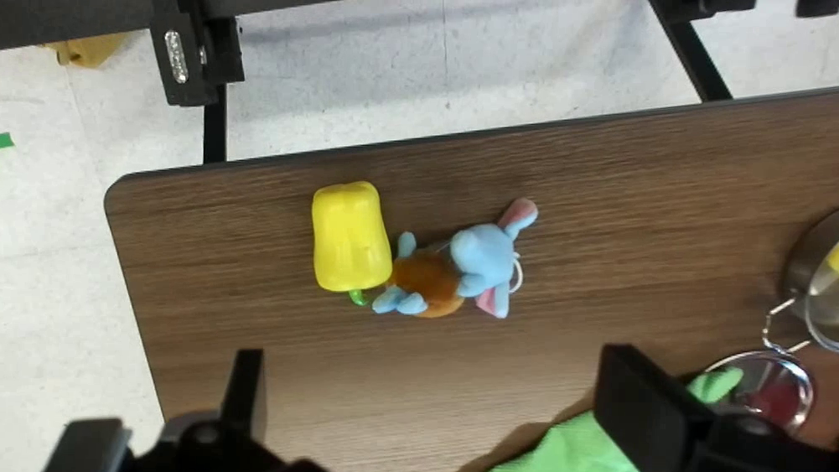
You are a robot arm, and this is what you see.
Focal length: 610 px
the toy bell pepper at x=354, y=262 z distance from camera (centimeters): 30.0
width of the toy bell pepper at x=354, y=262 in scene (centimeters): 3.7
